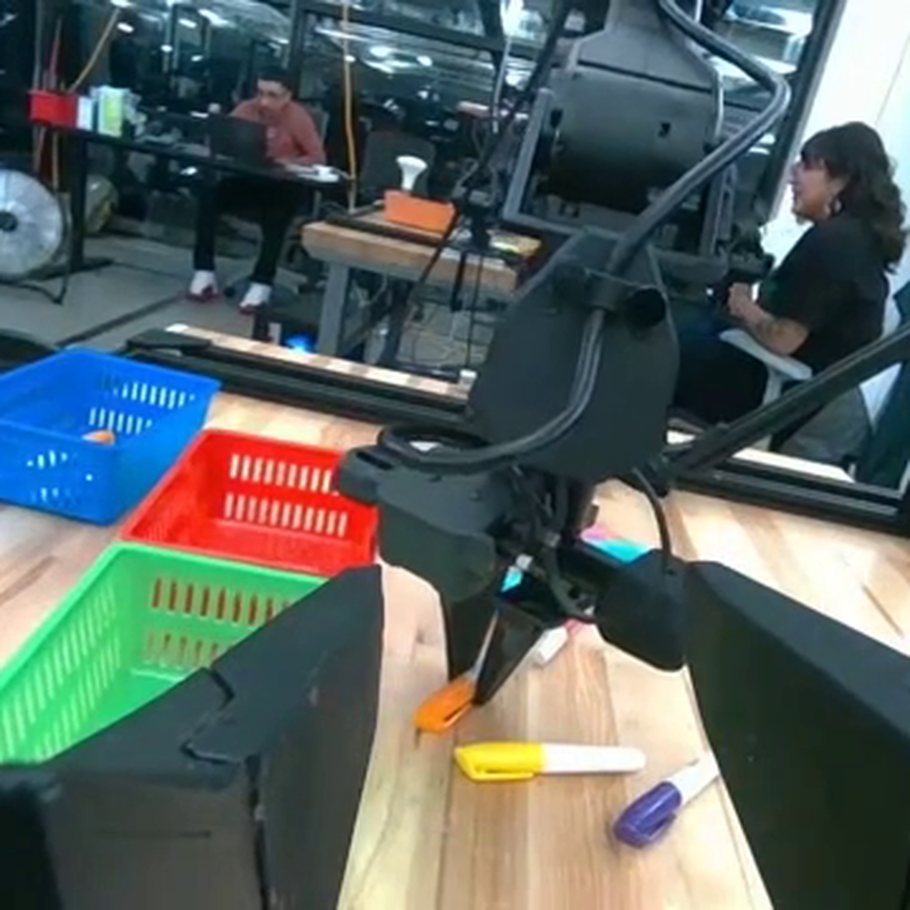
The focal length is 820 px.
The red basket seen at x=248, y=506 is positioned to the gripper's left.
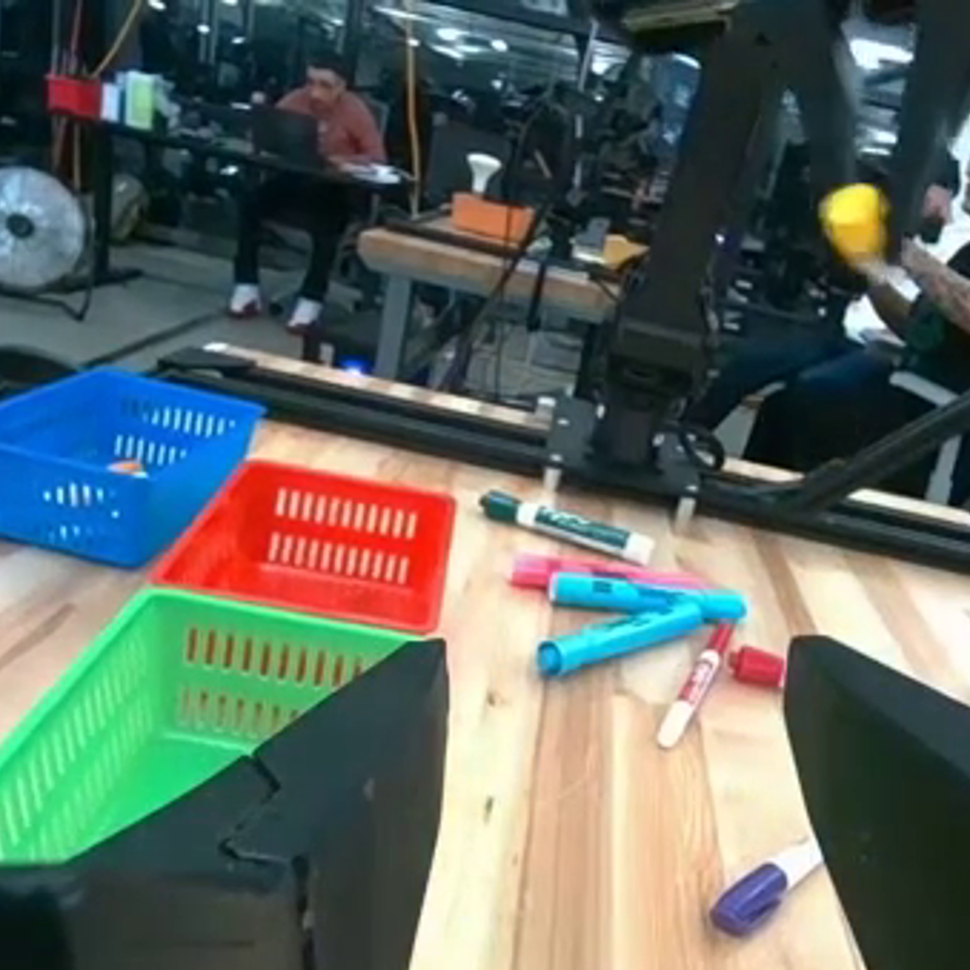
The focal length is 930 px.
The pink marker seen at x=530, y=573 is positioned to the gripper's left.
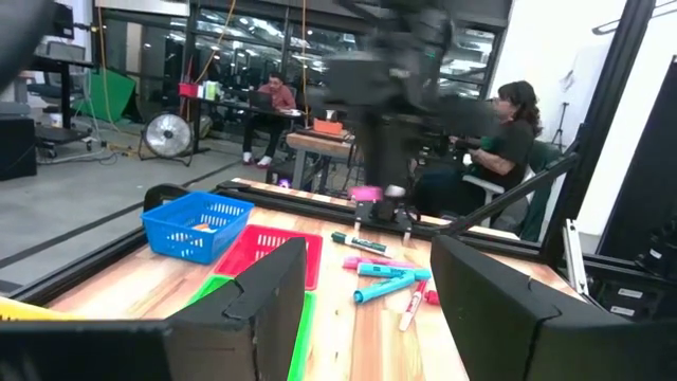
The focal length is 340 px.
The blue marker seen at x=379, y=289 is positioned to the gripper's right.
